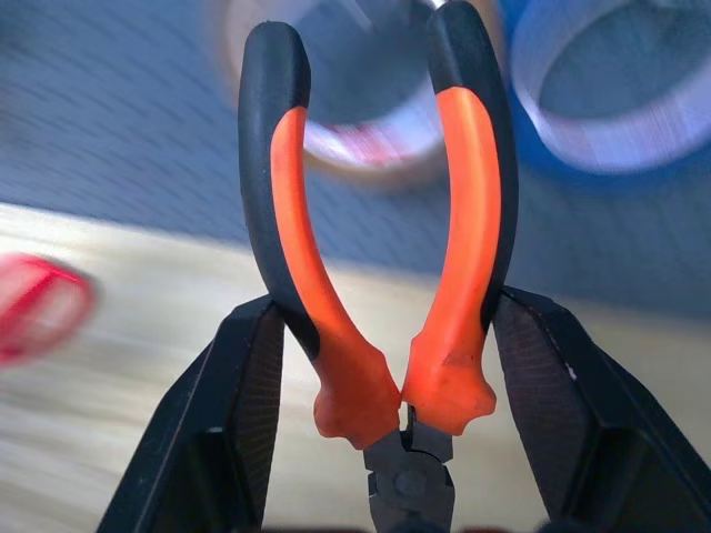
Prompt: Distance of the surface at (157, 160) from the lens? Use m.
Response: 0.294 metres

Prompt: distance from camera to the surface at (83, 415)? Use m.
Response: 0.285 metres

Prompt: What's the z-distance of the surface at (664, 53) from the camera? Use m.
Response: 0.180 metres

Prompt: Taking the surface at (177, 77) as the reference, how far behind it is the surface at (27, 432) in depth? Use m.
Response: 0.042 metres

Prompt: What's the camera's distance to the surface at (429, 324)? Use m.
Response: 0.092 metres

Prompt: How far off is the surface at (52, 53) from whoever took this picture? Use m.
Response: 0.240 metres

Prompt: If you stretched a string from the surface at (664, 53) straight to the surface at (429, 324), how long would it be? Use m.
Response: 0.176 metres

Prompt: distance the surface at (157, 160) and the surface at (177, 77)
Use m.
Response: 0.075 metres

